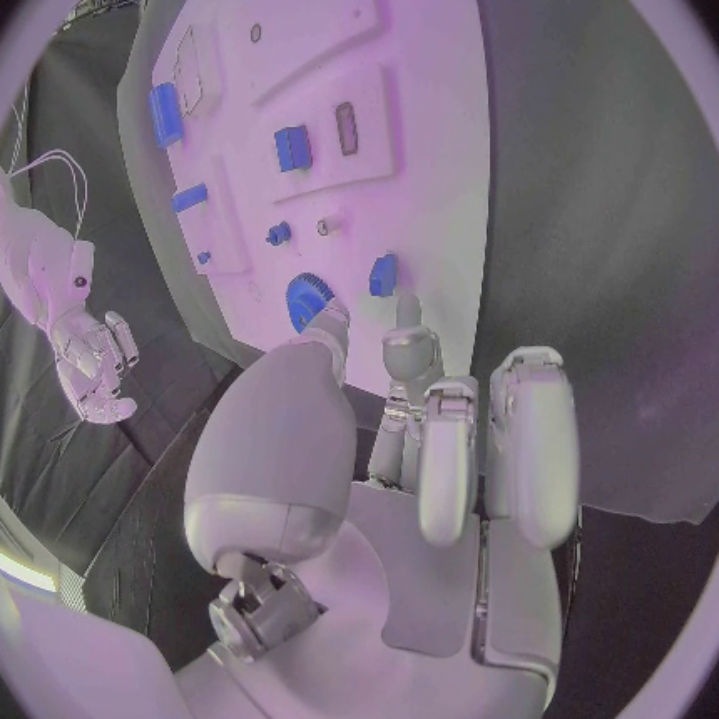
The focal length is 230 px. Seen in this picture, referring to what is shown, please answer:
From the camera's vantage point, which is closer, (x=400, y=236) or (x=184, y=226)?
(x=400, y=236)

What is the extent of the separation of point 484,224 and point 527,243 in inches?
1.09

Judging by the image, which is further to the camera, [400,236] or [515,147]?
[400,236]

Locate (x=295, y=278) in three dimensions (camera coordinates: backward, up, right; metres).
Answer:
(-0.199, 0.060, -0.060)

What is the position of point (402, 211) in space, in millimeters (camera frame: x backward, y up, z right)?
(-125, 73, 26)

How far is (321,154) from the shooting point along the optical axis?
0.123m

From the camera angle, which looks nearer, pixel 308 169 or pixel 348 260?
pixel 308 169

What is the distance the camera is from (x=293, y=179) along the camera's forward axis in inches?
5.66

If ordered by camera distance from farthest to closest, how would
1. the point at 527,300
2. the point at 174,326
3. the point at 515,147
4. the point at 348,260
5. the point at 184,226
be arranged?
1. the point at 174,326
2. the point at 184,226
3. the point at 348,260
4. the point at 527,300
5. the point at 515,147

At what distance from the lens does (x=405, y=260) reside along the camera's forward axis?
142mm

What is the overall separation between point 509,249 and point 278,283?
0.214m

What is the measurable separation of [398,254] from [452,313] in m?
0.048

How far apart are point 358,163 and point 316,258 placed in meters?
0.081

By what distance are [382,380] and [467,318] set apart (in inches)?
4.03

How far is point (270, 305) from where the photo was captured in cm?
26.2

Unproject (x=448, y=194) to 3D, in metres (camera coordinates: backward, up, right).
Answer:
(-0.106, 0.073, 0.049)

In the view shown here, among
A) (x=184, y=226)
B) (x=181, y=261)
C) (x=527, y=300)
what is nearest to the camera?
(x=527, y=300)

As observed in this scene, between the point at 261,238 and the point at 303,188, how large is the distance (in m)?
0.084

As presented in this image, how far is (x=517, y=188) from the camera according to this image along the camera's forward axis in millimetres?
89

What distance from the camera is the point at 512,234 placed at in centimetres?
10.3

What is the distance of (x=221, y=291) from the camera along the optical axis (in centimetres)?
31.8

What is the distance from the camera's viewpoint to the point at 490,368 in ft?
0.497

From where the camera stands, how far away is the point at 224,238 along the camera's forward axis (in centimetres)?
21.7
